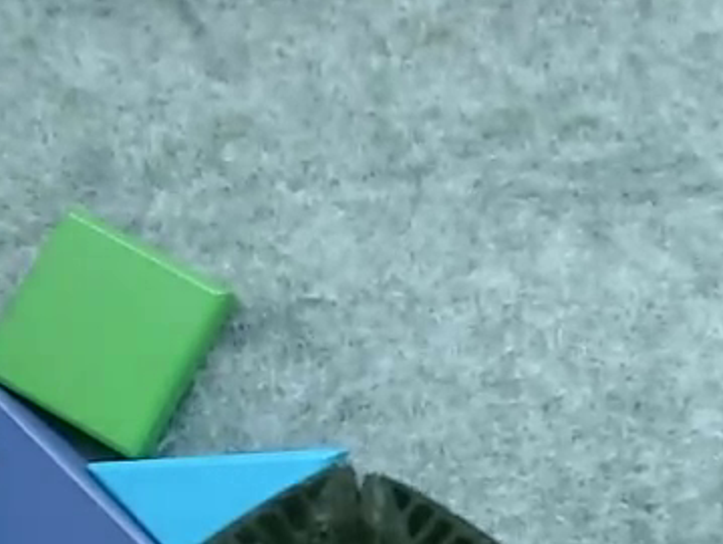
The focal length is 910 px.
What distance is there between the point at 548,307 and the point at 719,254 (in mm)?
34

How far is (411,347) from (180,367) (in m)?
0.043

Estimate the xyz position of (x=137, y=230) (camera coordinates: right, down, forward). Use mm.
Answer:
(-43, -8, 181)

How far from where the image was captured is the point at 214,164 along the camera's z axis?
0.182 meters

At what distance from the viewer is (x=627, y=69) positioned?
0.179 metres

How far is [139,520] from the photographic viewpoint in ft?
0.528

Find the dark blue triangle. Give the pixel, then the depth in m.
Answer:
[43, 534], 0.162 m

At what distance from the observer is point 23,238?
183 mm

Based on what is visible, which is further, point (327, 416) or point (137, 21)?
point (137, 21)

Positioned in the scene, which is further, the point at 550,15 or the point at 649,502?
the point at 550,15

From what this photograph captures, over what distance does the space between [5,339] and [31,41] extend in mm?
62

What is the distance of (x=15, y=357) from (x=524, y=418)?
9.4 cm

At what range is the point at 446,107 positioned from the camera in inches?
7.12

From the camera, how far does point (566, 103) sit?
0.179m

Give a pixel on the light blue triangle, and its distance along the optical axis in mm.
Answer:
[224, 488], 159 mm

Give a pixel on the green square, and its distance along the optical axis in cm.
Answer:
(107,329), 16.9 cm

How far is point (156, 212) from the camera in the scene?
18.2 cm

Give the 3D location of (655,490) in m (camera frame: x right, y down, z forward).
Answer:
(0.053, 0.040, 0.160)

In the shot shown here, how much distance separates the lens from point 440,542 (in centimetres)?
10.9
